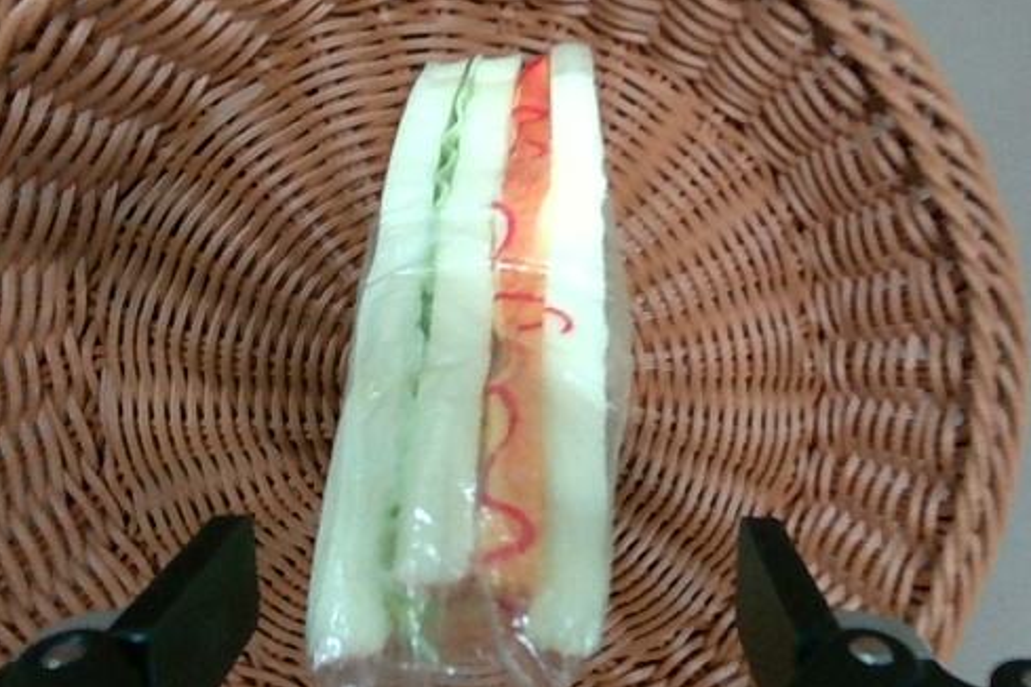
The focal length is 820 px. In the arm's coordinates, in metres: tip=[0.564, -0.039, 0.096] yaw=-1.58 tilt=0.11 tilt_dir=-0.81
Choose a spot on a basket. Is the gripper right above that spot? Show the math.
Basket: pixel (835, 260)
Going straight down, the gripper lands at: (503, 529)
Gap right in the picture ≈ 0.099 m
Gap up in the picture ≈ 0.046 m
Picture right, in the arm's axes = (cos(yaw), sin(yaw)) = (cos(-1.58), sin(-1.58)) = (-0.009, -1.000)
Picture up, in the arm's axes = (-sin(yaw), cos(yaw)) = (1.000, -0.009)
Move = gap right * picture right + gap up * picture up = 0.099 * (-0.009, -1.000) + 0.046 * (1.000, -0.009) = (0.045, -0.099) m
Target = tip + move = (0.564, -0.039) + (0.045, -0.099) = (0.609, -0.138) m
Distance to move = sqrt(0.045^2 + (-0.099)^2) = 0.109 m
Lined up (within 0.02 m)? 0.109 >= 0.02, so no
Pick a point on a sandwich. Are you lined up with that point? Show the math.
Sandwich: pixel (481, 384)
Going straight down, the gripper lands at: (503, 529)
Gap right in the picture ≈ -0.003 m
Gap up in the picture ≈ 0.032 m
Picture right, in the arm's axes = (cos(yaw), sin(yaw)) = (cos(-1.58), sin(-1.58)) = (-0.009, -1.000)
Picture up, in the arm's axes = (-sin(yaw), cos(yaw)) = (1.000, -0.009)
Move = gap right * picture right + gap up * picture up = -0.003 * (-0.009, -1.000) + 0.032 * (1.000, -0.009) = (0.032, 0.003) m
Target = tip + move = (0.564, -0.039) + (0.032, 0.003) = (0.596, -0.036) m
Distance to move = sqrt(0.032^2 + 0.003^2) = 0.032 m
Lined up (within 0.02 m)? 0.032 >= 0.02, so no
